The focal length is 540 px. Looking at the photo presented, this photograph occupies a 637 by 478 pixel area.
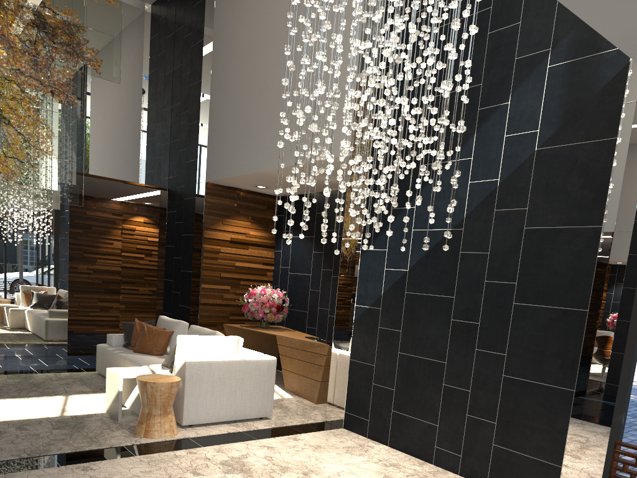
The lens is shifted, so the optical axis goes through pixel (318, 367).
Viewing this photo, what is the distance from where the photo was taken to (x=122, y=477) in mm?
3829

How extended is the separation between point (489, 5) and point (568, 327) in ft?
8.51

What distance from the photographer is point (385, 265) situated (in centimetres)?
510

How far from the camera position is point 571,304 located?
373 cm

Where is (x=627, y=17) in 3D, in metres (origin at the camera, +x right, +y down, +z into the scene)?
(1.39, -1.57, 2.41)

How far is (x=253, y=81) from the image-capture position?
22.3 feet

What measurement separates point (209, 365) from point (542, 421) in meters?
2.99

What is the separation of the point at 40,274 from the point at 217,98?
365 centimetres

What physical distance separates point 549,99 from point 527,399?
215 cm

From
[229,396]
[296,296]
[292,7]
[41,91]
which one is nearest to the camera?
[229,396]

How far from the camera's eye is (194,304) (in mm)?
8309

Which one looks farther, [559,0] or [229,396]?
[229,396]

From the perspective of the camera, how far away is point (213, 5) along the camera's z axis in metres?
7.54

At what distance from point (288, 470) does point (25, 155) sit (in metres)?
5.57

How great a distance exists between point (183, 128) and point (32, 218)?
2650 millimetres

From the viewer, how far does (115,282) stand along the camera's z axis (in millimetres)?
11528

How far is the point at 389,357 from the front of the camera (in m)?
5.10

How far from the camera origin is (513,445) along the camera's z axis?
411 centimetres

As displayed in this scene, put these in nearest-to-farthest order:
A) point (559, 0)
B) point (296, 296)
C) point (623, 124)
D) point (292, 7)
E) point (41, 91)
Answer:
point (559, 0) → point (623, 124) → point (292, 7) → point (41, 91) → point (296, 296)

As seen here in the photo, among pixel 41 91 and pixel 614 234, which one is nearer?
pixel 614 234

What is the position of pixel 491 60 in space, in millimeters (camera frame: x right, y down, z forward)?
(1339, -2387, 4161)

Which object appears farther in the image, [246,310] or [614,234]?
[246,310]

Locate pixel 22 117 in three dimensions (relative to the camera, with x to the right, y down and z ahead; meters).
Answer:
(-3.71, -3.14, 6.72)
